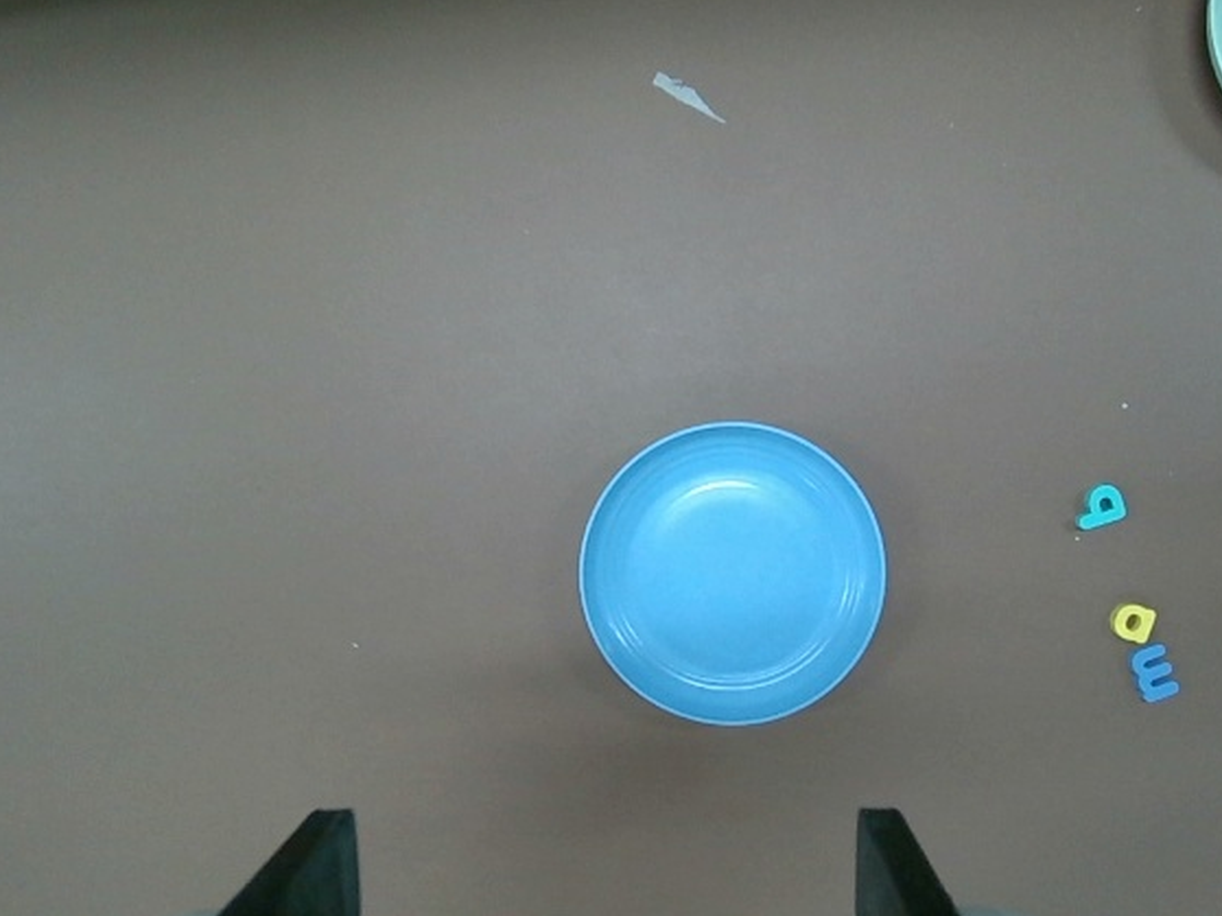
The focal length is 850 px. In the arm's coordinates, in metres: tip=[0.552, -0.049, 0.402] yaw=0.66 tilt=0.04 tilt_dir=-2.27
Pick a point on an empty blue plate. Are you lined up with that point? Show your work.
Empty blue plate: at (733, 573)
Spot straight below the gripper: (670, 543)
Gap right in the picture ≈ 0.042 m
Gap up in the picture ≈ -0.021 m
Picture right, in the arm's axes = (cos(yaw), sin(yaw)) = (cos(0.66), sin(0.66)) = (0.790, 0.613)
Picture up, in the arm's axes = (-sin(yaw), cos(yaw)) = (-0.613, 0.790)
Move = gap right × picture right + gap up × picture up = 0.042 × (0.790, 0.613) + (-0.021) × (-0.613, 0.790) = (0.046, 0.009) m
New position = tip + move = (0.552, -0.049) + (0.046, 0.009) = (0.598, -0.040) m
Length of the move = √(0.046² + 0.009²) = 0.047 m
Lined up (within 0.02 m)? 0.047 ≥ 0.02, so no
